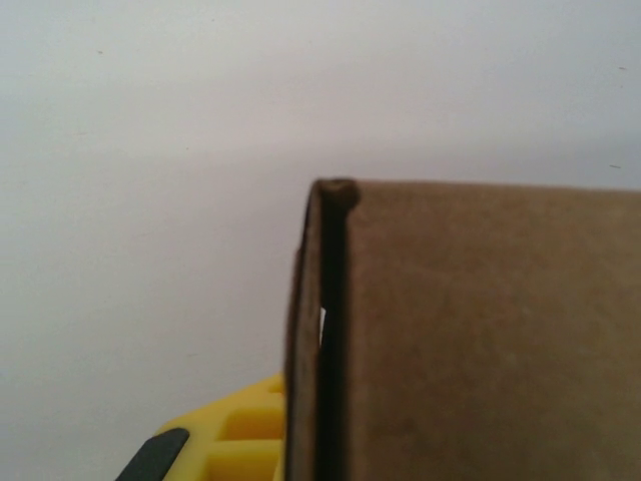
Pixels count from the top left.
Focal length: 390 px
(1) Is point <361, 35> farther from the camera than point <52, 67>?
Solution: Yes.
(2) Which is farther away in this picture, point <219, 198> or point <294, 54>?
Solution: point <294, 54>
(3) How much distance separates the camera from point <242, 255> in millimeters? Digits only.
Solution: 208
(4) distance camera point <32, 326>
Give it in millimeters. Digits only.
Solution: 180
(5) In three-dimensional space, how far apart are point <98, 198> and point <219, 198> in millimeters? Digits only.
Solution: 64
